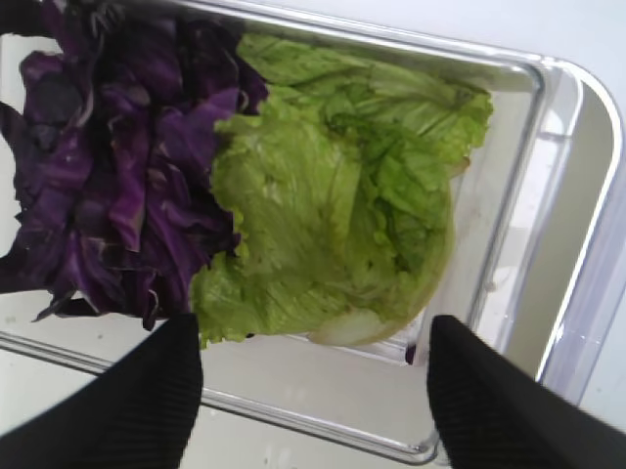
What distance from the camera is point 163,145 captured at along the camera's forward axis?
17.8cm

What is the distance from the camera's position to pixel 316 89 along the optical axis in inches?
6.77

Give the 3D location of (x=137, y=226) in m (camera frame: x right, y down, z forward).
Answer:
(-0.072, 0.003, 0.194)

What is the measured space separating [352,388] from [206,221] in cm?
10.2

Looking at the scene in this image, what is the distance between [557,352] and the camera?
0.668 feet

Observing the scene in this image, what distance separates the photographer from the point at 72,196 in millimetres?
190

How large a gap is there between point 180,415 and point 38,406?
190 millimetres

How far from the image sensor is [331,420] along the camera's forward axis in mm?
224

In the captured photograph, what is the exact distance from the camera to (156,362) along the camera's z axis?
91 mm

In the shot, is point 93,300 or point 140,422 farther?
point 93,300

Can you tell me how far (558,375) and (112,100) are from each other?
0.688ft

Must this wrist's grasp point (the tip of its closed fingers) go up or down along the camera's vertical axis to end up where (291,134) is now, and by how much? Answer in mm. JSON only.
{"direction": "up", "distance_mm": 60}

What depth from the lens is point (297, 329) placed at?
0.20m

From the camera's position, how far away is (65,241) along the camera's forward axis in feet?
0.65

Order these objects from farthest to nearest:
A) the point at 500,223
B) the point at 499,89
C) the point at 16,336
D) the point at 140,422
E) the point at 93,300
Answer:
1. the point at 16,336
2. the point at 93,300
3. the point at 499,89
4. the point at 500,223
5. the point at 140,422

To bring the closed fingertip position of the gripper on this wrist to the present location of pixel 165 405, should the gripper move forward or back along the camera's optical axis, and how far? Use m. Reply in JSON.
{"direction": "back", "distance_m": 0.024}

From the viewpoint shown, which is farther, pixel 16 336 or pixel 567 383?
pixel 16 336

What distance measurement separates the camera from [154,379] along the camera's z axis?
3.51 inches

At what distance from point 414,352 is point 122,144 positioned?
0.15 m

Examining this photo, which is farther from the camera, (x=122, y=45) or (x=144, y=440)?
(x=122, y=45)

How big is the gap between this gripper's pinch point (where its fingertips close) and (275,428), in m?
0.13

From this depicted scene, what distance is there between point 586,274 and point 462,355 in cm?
12.8

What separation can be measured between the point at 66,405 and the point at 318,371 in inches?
6.03

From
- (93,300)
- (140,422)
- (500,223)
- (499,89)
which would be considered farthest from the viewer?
(93,300)

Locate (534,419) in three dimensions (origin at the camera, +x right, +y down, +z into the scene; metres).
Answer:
(0.033, 0.030, 0.073)

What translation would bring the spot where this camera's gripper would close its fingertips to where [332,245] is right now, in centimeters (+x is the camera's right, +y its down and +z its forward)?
(0.6, -2.4, 4.1)

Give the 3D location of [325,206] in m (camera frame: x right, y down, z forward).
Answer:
(0.003, -0.004, 0.152)
